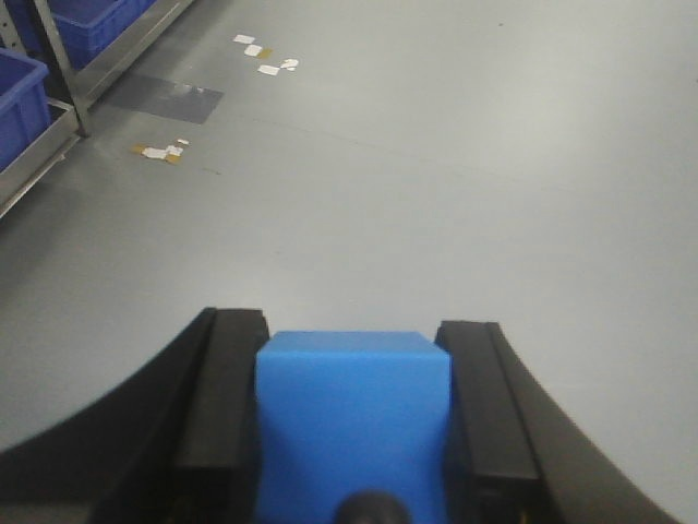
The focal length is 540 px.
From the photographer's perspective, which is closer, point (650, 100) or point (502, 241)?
point (502, 241)

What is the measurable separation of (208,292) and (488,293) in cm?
64.3

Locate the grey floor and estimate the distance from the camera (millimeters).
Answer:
(436, 163), 1481 millimeters

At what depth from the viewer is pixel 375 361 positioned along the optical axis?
3.78 inches

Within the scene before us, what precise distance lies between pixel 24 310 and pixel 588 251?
1.312m

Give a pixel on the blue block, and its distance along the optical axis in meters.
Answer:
(351,420), 0.095 meters

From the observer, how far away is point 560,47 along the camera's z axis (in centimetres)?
183.1

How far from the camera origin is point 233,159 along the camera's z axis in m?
1.488

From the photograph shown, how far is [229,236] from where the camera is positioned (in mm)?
1318

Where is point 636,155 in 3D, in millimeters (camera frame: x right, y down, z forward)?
(840, -233, 1528)

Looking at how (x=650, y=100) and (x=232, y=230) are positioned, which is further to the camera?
(x=650, y=100)

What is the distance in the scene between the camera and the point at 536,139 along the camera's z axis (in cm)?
156.4

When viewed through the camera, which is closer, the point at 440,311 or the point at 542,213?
the point at 440,311

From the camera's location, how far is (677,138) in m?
1.621

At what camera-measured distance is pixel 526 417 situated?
85mm

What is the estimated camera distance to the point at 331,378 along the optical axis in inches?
3.77

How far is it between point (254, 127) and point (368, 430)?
1.532 metres

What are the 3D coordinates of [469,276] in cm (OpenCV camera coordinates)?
(31.5, 9.2, 129.1)

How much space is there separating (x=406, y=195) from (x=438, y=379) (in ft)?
4.438
